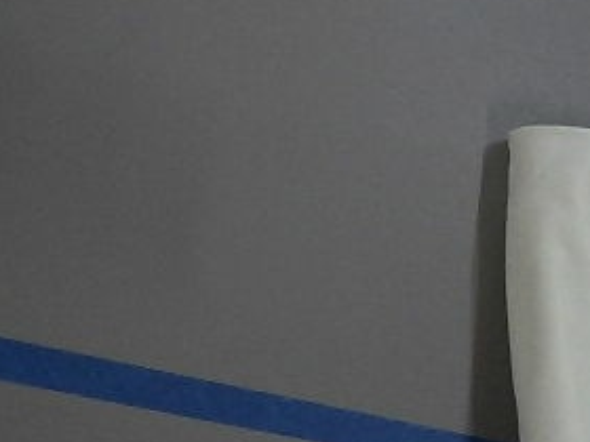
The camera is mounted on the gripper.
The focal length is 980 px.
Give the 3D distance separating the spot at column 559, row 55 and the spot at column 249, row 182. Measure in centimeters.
12 centimeters.
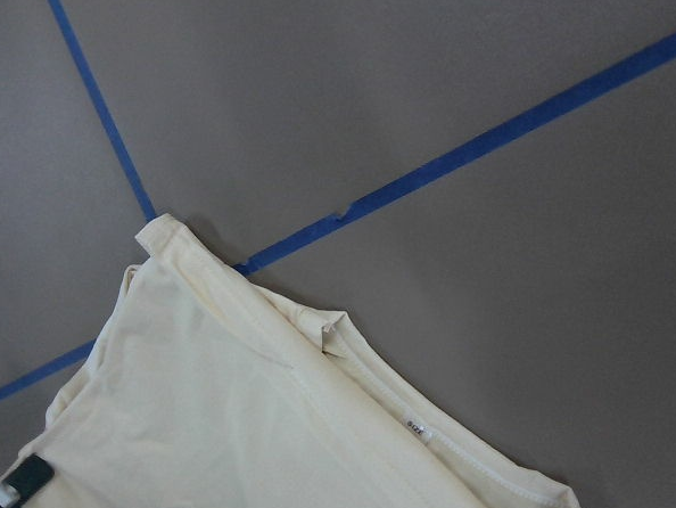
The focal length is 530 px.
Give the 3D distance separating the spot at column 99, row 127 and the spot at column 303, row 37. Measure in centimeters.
17 centimeters.
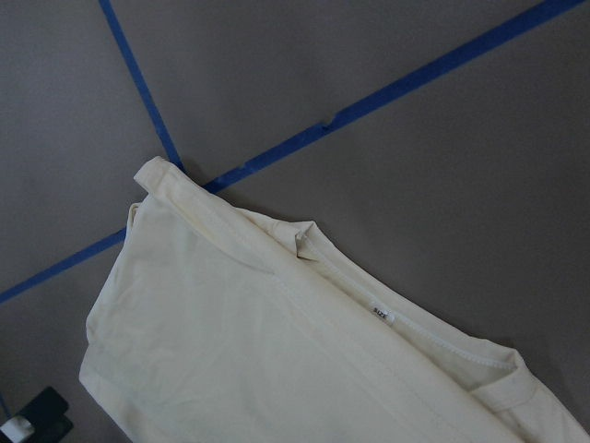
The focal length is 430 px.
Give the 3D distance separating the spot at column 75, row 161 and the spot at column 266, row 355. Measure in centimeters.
25 centimeters.
